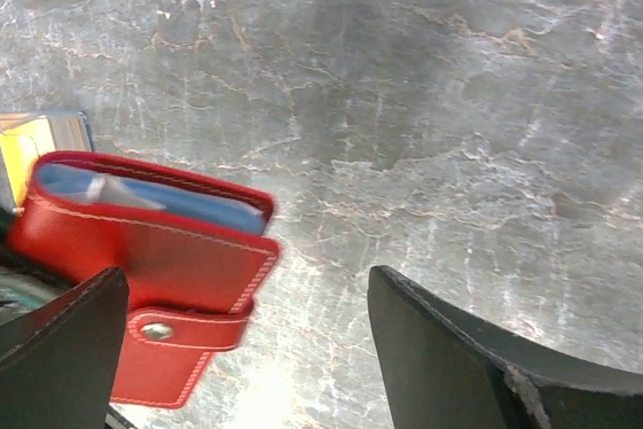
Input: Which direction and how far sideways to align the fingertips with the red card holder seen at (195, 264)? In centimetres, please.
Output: I need to move sideways to line up with the red card holder seen at (195, 264), and the move is 1.6 centimetres to the left.
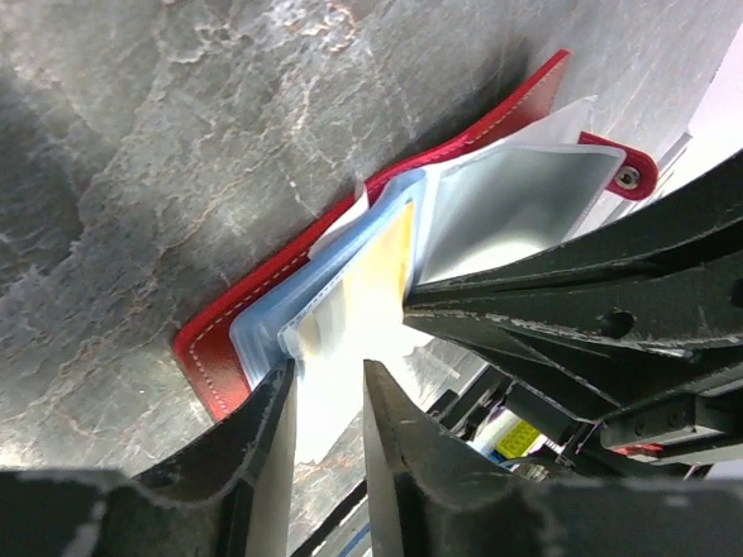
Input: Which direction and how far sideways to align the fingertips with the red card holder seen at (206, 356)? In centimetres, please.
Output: I need to move sideways to line up with the red card holder seen at (206, 356), and the move is 3.0 centimetres to the left.
